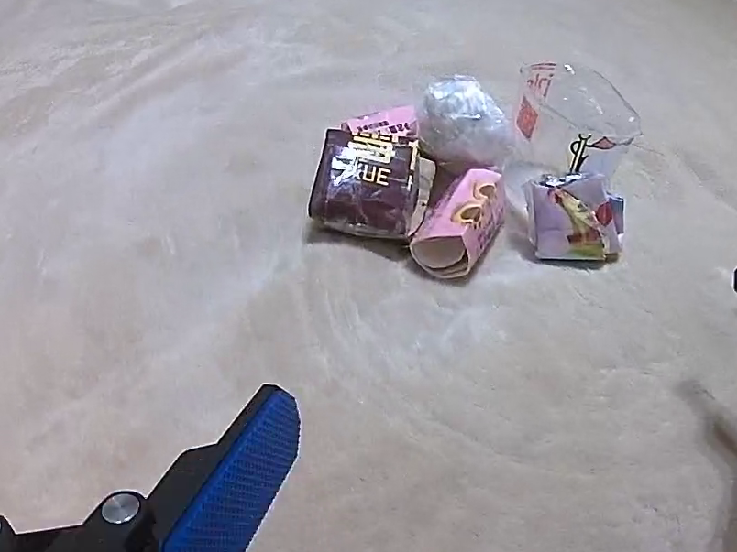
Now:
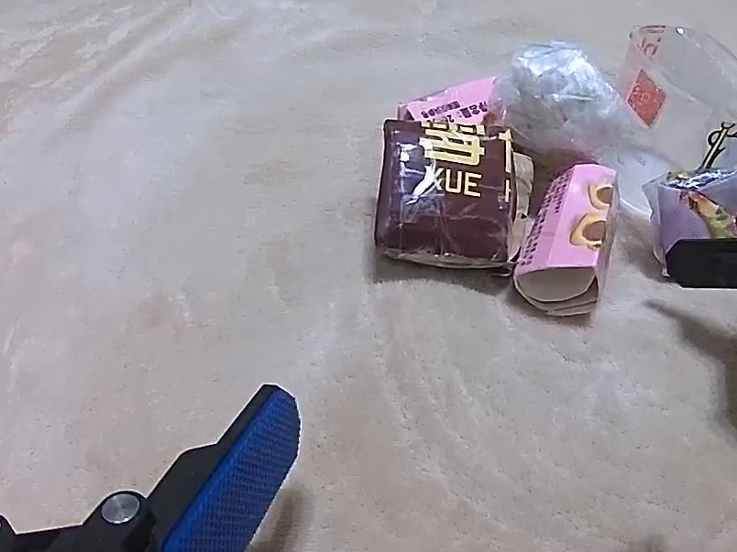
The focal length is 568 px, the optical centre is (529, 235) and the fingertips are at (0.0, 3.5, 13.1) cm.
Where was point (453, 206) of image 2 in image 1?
[366, 190]
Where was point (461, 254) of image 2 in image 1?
[370, 225]
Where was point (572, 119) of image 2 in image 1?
[466, 133]
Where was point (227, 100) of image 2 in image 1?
[220, 112]
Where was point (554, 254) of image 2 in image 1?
[436, 228]
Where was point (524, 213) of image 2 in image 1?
[424, 202]
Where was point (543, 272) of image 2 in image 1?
[427, 241]
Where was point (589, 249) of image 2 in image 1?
[461, 224]
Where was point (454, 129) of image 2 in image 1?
[375, 137]
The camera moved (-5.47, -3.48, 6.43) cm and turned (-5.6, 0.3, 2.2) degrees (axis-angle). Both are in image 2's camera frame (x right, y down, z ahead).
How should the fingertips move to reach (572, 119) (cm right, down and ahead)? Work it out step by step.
Match in image 1: (466, 133)
Lens distortion: small
Without the rotation = (466, 133) rotated by (5.6, -0.3, -2.2) degrees = (456, 77)
Shift in x = 456 - 572 = -116 px
Pixels from centre = 456 - 529 = -73 px
Depth = (focal length * move right - pixels from centre * move ahead) / shift = (568 * (-5.47) - (-73) * 6.43) / (-116) = (-3106.96 - (-469.39)) / (-116) = -2637.57 / (-116) = 22.7 cm
Right of the camera = (x - centre x) * depth / focal length = (572 - 529) * 22.7 / 568 = 1.7 cm
Down from the camera = (y - centre y) * depth / focal length = (119 - 235) * 22.7 / 568 = -4.6 cm
Offset = (right, down, depth) - fingertips = (1.7, -4.6, 22.7) - (0.0, 3.5, 13.1) = (1.7, -8.1, 9.6) cm
Is that point where the fingertips would close? no
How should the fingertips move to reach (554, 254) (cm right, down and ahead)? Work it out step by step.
Match in image 1: (436, 228)
Lens distortion: small
Without the rotation = (436, 228) rotated by (5.6, -0.3, -2.2) degrees = (431, 176)
Shift in x = 431 - 554 = -123 px
Pixels from centre = 431 - 529 = -98 px
Depth = (focal length * move right - pixels from centre * move ahead) / shift = (568 * (-5.47) - (-98) * 6.43) / (-123) = (-3106.96 - (-630.14)) / (-123) = -2476.82 / (-123) = 20.1 cm
Right of the camera = (x - centre x) * depth / focal length = (554 - 529) * 20.1 / 568 = 0.9 cm
Down from the camera = (y - centre y) * depth / focal length = (254 - 235) * 20.1 / 568 = 0.7 cm
Offset = (right, down, depth) - fingertips = (0.9, 0.7, 20.1) - (0.0, 3.5, 13.1) = (0.9, -2.8, 7.0) cm
Is that point where the fingertips would close? no
